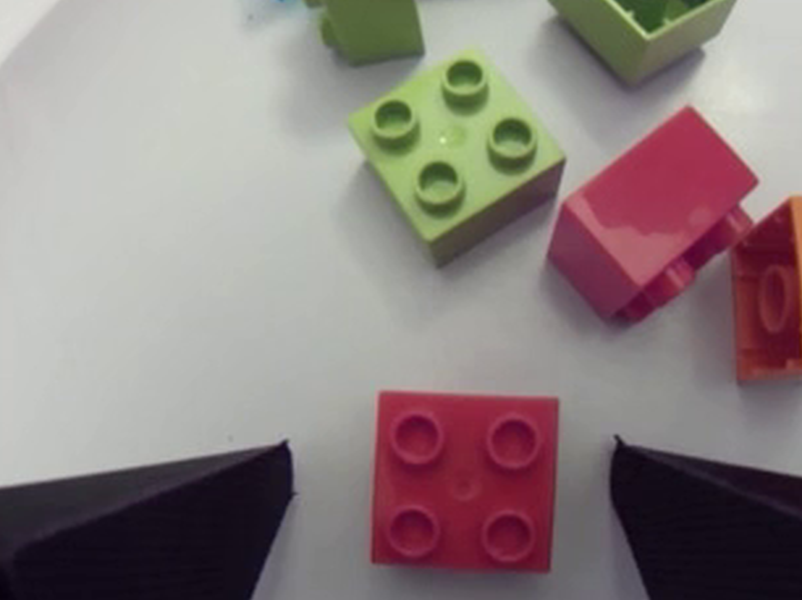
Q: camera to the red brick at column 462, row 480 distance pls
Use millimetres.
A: About 99 millimetres
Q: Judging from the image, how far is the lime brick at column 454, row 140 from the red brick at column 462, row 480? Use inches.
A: About 2.5 inches
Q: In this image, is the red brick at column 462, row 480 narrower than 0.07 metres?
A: Yep
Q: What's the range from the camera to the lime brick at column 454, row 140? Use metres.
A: About 0.111 metres
